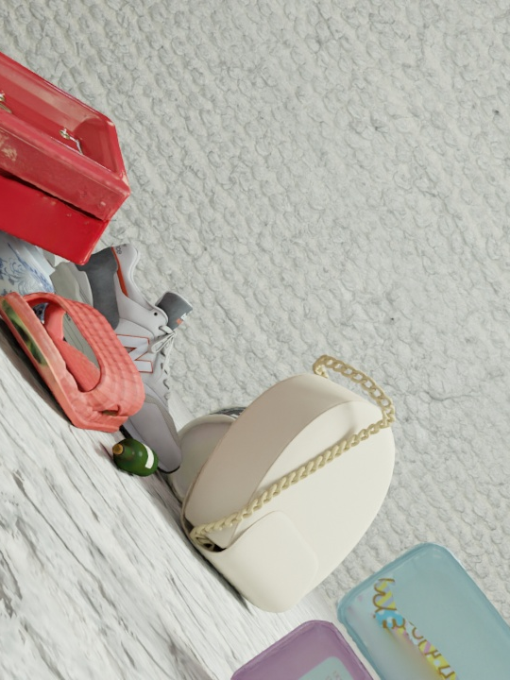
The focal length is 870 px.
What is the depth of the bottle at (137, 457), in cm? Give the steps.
Opposite edges: (112, 458), (157, 458)
Actual span across the line of sight ≈ 3.5 cm
Span in the image = 157 − 112 = 45 px
Depth = focal length × actual span / span in the image = 870 × 3.5 / 45 = 67.7 cm
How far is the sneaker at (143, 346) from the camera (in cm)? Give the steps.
Opposite edges: (65, 262), (172, 472)
Actual span across the line of sight ≈ 23.3 cm
Span in the image = √((172 − 65)² + (472 − 262)²) = 236 px
Depth = focal length × actual span / span in the image = 870 × 23.3 / 236 = 85.9 cm
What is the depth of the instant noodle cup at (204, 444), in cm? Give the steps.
Opposite edges: (242, 406), (179, 501)
Actual span across the line of sight ≈ 12.1 cm
Span in the image = √((242 − 179)² + (501 − 406)²) = 114 px
Depth = focal length × actual span / span in the image = 870 × 12.1 / 114 = 92.3 cm
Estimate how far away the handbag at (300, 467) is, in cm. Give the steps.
Opposite edges: (375, 383), (202, 557)
Actual span across the line of sight ≈ 22.8 cm
Span in the image = √((375 − 202)² + (557 − 383)²) = 245 px
Depth = focal length × actual span / span in the image = 870 × 22.8 / 245 = 81.0 cm
